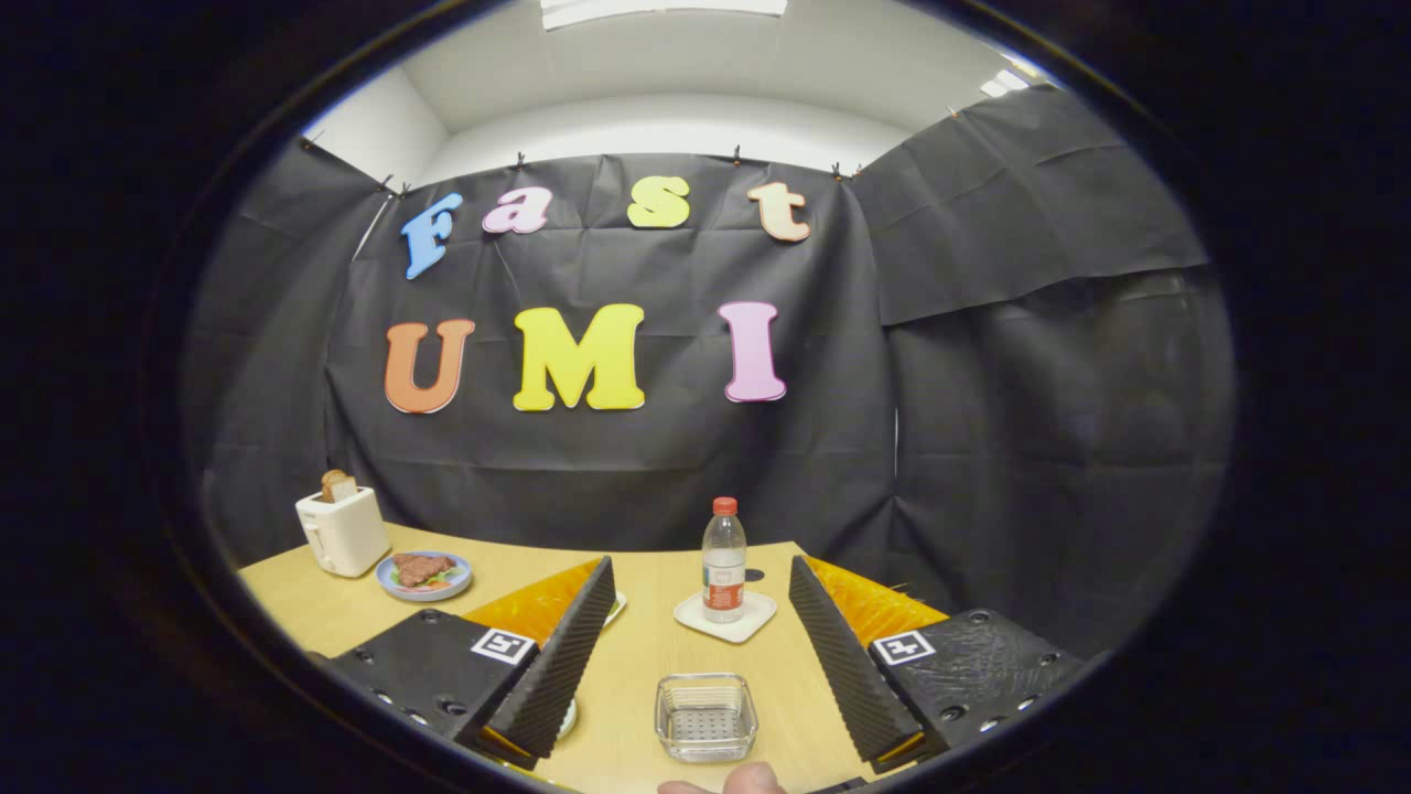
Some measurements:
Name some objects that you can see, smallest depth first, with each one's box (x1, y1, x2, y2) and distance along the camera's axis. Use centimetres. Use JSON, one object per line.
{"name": "plastic bottle", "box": [702, 497, 746, 623], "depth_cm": 42.7}
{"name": "white square plate", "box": [674, 590, 777, 644], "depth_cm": 46.1}
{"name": "colorful foam letter", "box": [482, 186, 552, 234], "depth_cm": 79.7}
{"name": "colorful foam letter", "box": [513, 304, 645, 411], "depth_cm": 88.5}
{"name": "colorful foam letter", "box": [627, 176, 689, 228], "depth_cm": 91.1}
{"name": "colorful foam letter", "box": [718, 302, 786, 403], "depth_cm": 96.9}
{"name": "colorful foam letter", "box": [746, 182, 811, 242], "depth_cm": 99.6}

